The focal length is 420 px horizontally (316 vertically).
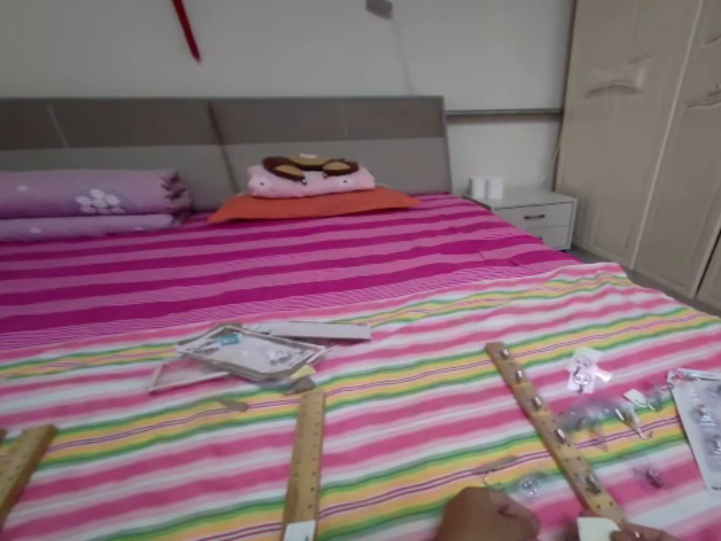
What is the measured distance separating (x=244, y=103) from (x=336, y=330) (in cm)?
159.8

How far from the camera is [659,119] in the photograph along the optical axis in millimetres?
1550

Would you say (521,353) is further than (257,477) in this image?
Yes

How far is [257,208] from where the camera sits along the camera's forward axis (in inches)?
67.22

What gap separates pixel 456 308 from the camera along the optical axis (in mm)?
803

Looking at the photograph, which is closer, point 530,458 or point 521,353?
point 530,458

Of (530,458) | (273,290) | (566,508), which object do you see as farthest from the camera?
(273,290)

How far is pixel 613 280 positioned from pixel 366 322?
568 millimetres

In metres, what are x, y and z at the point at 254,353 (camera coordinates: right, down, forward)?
(-0.152, 0.168, 0.676)

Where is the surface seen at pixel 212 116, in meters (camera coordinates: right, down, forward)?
(-0.570, -0.826, 1.971)

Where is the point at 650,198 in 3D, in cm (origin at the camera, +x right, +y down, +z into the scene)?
(129.7, -43.6, 168.8)

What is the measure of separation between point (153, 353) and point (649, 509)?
763 millimetres

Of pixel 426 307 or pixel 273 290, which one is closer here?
pixel 426 307

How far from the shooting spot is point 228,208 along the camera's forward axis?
5.621ft

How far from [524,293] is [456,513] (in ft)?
1.99

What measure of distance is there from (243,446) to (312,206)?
51.13 inches

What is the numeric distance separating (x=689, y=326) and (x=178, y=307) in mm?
1034

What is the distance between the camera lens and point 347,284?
104.7 centimetres

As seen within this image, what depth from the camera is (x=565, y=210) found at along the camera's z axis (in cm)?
217.9

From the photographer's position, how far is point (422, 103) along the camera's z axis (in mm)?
1937

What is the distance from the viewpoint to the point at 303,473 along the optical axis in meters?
0.46

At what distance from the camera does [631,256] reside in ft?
6.24

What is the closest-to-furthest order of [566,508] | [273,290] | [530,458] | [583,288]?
[566,508], [530,458], [583,288], [273,290]
